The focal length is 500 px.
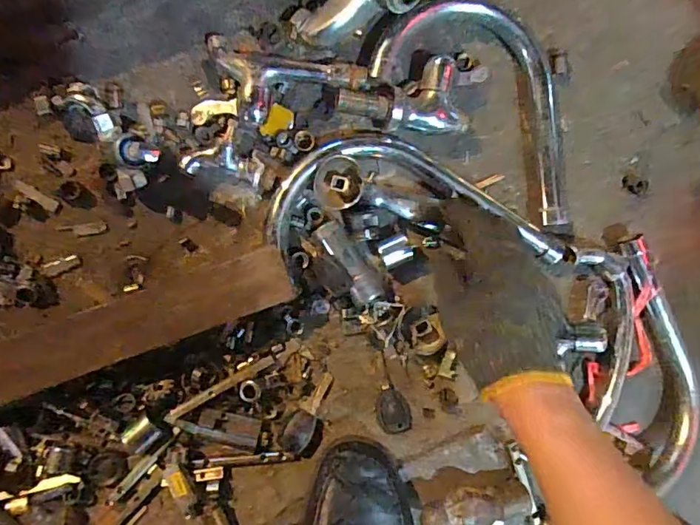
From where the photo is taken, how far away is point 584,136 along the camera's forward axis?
50.2 cm

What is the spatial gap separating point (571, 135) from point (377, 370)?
0.306 meters

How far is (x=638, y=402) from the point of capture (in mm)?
508

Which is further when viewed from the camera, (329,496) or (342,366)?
(342,366)

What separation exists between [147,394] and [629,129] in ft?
1.747

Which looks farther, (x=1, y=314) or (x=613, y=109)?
(x=613, y=109)

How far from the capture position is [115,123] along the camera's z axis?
16.10 inches

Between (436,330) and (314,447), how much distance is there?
158mm

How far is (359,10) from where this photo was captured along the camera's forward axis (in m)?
0.418

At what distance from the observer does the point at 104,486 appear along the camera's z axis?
44.1 cm

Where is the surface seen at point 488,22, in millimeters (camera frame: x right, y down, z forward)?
(129, -223, 462)

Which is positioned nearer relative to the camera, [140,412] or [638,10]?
[140,412]

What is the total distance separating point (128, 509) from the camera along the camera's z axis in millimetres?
436

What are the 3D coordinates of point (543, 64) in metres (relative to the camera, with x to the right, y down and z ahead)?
(0.183, -0.187, 0.469)

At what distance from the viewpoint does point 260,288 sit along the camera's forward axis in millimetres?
425

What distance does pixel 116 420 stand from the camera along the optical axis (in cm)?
43.7

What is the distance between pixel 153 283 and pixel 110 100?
0.163m

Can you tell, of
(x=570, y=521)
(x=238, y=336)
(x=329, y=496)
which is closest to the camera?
(x=570, y=521)

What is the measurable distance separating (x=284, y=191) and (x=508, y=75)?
0.247m

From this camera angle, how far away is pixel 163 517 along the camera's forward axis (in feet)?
1.456

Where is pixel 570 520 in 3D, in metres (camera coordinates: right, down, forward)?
(0.132, 0.154, 0.296)

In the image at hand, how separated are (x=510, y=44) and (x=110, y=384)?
18.81 inches

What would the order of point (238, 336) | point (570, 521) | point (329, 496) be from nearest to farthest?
point (570, 521)
point (329, 496)
point (238, 336)
